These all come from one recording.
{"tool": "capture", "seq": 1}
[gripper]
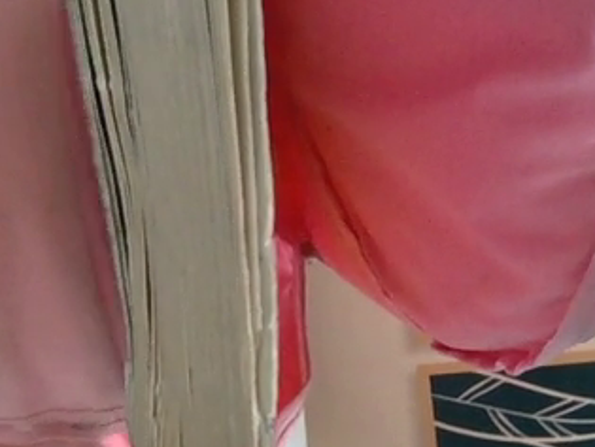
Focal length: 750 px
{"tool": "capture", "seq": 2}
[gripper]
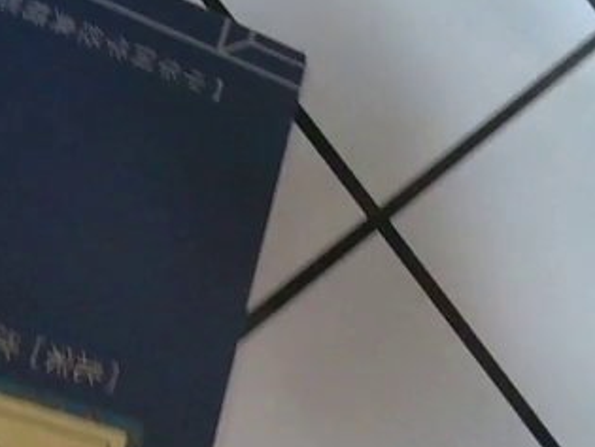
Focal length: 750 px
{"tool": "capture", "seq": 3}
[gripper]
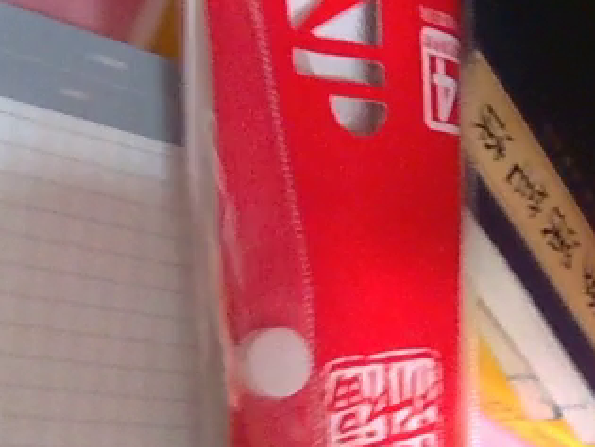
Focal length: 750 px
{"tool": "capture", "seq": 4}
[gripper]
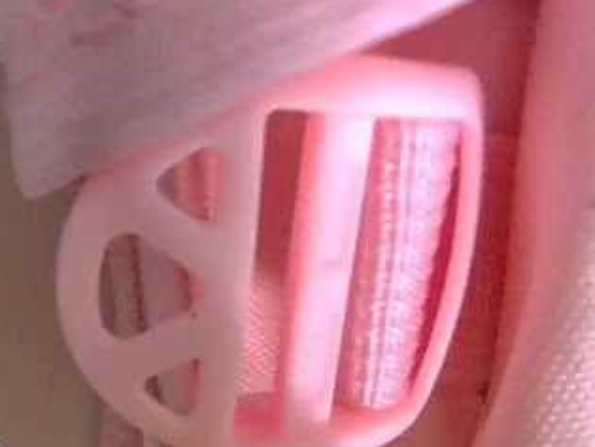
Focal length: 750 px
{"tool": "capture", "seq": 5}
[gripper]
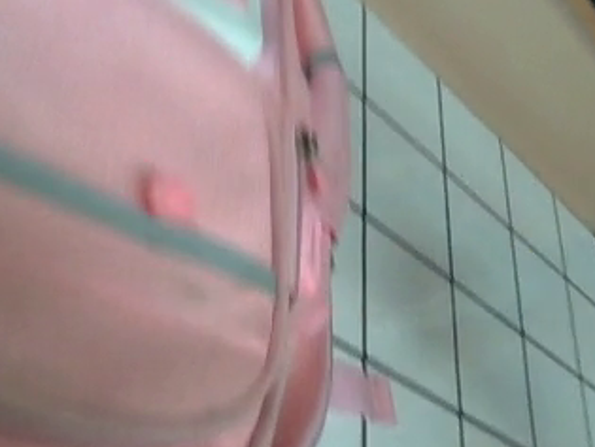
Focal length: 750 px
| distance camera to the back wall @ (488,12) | 64.5 centimetres |
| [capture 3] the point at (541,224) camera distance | 21.4 centimetres |
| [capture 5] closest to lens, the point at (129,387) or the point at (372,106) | The point at (129,387) |
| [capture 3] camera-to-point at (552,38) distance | 23.8 centimetres |
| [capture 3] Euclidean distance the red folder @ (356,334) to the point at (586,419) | 10.0 centimetres |
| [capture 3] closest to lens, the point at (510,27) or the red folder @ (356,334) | The red folder @ (356,334) |
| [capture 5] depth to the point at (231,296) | 21.0 centimetres |
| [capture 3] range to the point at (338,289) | 15.2 centimetres |
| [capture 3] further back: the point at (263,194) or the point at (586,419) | The point at (586,419) |
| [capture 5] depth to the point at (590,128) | 75.2 centimetres |
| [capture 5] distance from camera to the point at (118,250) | 18.4 centimetres |
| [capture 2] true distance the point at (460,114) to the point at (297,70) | 4.6 centimetres |
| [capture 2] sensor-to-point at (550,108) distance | 19.9 centimetres |
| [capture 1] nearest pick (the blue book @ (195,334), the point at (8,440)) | The blue book @ (195,334) |
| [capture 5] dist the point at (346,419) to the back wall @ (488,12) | 39.2 centimetres |
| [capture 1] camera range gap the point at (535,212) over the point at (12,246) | 6.8 centimetres |
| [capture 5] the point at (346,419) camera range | 38.9 centimetres |
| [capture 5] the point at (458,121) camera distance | 65.7 centimetres |
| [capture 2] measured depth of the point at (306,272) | 15.3 centimetres |
